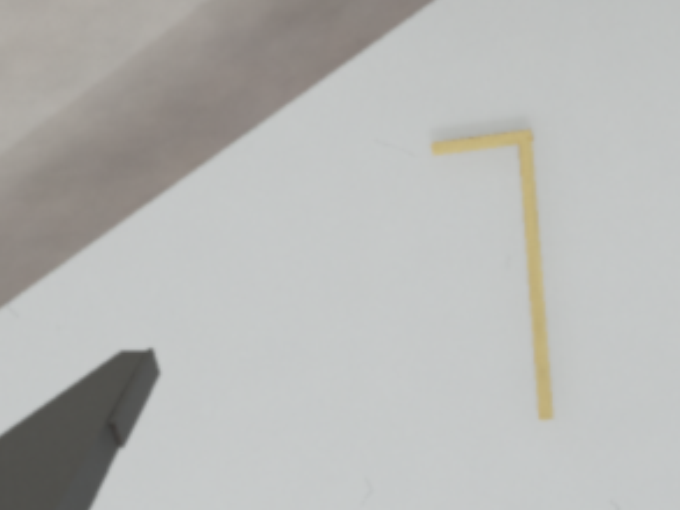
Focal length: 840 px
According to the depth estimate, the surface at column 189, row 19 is 0.385 meters from the camera.
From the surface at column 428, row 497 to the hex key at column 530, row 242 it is 0.081 meters.
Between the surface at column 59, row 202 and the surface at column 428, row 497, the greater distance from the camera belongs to the surface at column 59, row 202.
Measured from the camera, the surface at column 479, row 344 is 0.248 meters away.
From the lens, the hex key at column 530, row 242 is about 0.240 meters away.
